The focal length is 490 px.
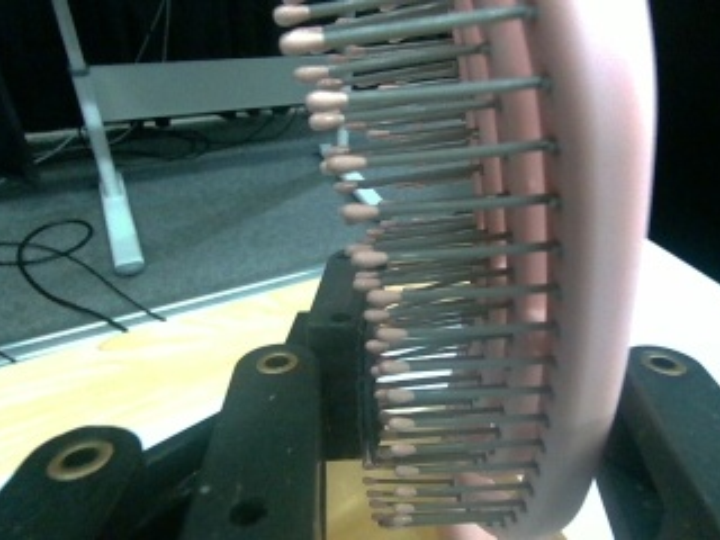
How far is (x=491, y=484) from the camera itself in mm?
78

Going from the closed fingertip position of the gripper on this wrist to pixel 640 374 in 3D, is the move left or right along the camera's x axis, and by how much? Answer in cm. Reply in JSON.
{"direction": "right", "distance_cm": 2.3}

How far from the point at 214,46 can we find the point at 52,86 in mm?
486

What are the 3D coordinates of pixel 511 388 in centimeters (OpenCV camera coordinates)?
(2.2, 1.7, 6.8)

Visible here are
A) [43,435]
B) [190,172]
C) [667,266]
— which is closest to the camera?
[43,435]

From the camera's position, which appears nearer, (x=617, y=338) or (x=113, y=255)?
(x=617, y=338)

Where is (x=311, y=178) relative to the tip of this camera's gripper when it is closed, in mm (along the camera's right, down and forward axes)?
(-186, -331, 1643)

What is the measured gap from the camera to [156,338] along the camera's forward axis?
1.166 feet

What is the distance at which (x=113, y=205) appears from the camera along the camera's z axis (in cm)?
147.4

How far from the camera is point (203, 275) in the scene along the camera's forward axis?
1332mm

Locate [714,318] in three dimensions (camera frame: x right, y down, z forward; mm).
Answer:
(294, 40, 381)

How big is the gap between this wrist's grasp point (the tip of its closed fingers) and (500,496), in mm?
45

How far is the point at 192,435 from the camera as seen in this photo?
0.07 m

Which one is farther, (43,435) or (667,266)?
(667,266)

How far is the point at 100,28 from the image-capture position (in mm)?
1442

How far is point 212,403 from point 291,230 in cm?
123.5

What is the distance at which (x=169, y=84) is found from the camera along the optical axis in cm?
145.2

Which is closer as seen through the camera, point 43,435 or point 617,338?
point 617,338

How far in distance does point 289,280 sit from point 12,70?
0.98m

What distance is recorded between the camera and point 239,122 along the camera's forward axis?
2.06 metres

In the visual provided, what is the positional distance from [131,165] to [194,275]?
647mm

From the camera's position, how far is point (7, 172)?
138.8cm

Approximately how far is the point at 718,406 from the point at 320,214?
5.079 ft

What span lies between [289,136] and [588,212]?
203.8 cm

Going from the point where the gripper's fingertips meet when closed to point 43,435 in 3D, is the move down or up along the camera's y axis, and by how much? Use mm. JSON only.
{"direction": "down", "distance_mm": 88}

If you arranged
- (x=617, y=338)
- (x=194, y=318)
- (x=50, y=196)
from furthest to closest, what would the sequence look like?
(x=50, y=196) > (x=194, y=318) > (x=617, y=338)

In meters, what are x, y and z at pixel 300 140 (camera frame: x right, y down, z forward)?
(-0.234, -0.519, 1.982)
